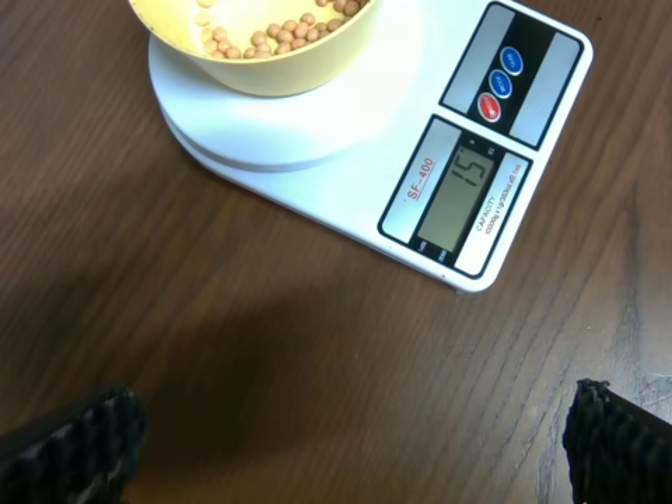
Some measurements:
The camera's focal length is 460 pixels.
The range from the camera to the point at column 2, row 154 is 29 cm.
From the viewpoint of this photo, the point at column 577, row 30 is 25 cm away.
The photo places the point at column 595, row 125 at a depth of 24 cm.
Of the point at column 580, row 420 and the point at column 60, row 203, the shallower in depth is the point at column 580, row 420.
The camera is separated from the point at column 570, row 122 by 24 cm.
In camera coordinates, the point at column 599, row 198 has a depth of 23 cm.
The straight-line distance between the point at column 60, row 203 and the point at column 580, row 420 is 28 cm.
